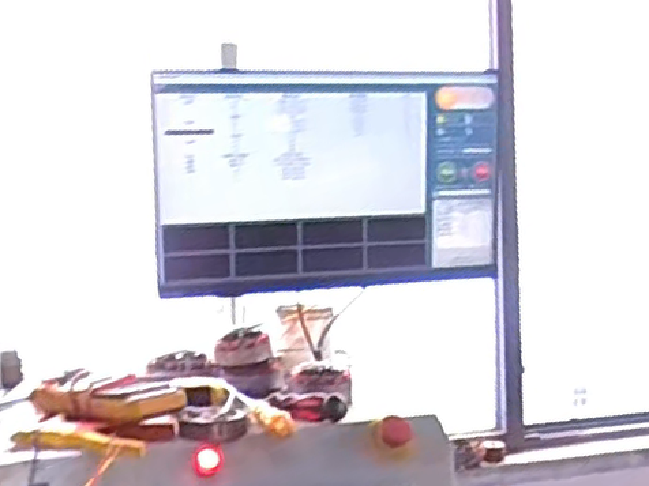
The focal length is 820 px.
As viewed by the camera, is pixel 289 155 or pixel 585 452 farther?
pixel 585 452

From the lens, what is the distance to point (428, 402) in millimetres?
1981

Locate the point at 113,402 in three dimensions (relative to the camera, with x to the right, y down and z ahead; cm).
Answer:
(-22.4, 16.9, 85.9)

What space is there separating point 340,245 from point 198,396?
282 mm

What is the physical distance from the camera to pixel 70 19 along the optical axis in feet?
5.78

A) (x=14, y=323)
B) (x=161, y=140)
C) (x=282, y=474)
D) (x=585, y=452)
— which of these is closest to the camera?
(x=282, y=474)

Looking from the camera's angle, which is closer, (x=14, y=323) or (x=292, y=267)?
(x=292, y=267)

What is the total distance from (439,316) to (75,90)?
38.09 inches

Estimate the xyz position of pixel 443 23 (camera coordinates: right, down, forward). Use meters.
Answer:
(0.274, -0.508, 1.941)

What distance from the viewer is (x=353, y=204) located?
43.08 inches

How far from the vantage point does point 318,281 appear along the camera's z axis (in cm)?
111.0

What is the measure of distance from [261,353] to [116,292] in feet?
2.04

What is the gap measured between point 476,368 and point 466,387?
5.2 cm

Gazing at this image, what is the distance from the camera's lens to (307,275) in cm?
109.8

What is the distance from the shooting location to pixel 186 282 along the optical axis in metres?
1.05

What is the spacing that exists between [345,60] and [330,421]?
119.7 centimetres

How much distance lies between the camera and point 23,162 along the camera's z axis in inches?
64.16

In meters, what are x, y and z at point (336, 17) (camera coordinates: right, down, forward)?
(0.025, -0.529, 1.944)

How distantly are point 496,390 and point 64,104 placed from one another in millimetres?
1119

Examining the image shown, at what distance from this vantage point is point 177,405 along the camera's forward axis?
0.92 metres

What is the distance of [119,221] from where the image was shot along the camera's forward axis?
1.65 metres

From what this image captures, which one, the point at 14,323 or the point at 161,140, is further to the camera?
the point at 14,323

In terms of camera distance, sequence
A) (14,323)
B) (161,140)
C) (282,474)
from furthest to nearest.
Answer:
(14,323)
(161,140)
(282,474)
